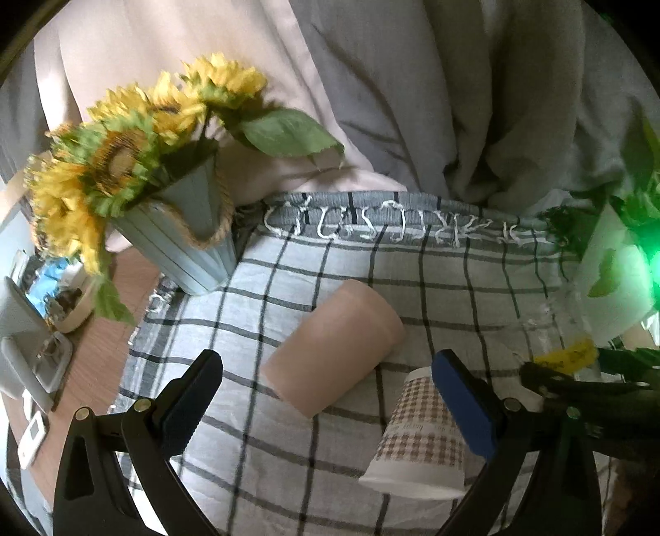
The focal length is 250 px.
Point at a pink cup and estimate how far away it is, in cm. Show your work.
Location: (338, 345)
Endpoints: (281, 398), (385, 300)
Span in pixels = √((385 - 281)² + (398 - 300)²) = 143 px
True span ≈ 10.6 cm
Depth = focal length · true span / span in pixels = 250 · 10.6 / 143 = 18.5 cm
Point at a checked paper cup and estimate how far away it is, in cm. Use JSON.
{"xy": [418, 460], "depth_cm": 11.2}
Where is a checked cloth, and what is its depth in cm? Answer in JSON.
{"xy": [459, 270], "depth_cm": 29.2}
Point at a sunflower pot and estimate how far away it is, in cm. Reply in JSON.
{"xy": [180, 227], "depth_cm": 21.2}
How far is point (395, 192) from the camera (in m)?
0.328
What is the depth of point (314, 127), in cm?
23.0
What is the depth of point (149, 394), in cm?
21.3
